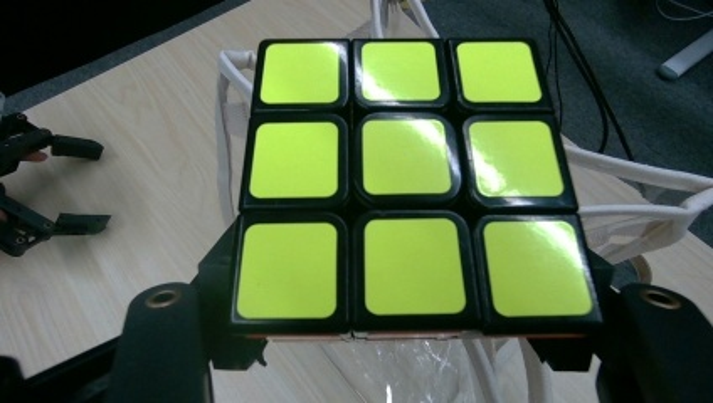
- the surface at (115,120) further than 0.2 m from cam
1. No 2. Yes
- 2
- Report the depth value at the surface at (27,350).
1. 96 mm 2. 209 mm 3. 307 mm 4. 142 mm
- 3
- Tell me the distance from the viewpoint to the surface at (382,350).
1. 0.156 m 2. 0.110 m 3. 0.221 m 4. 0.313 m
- 4
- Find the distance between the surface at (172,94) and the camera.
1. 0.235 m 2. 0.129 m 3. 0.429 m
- 3
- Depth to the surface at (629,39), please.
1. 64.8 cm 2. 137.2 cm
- 2
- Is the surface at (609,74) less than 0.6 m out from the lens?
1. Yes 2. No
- 2
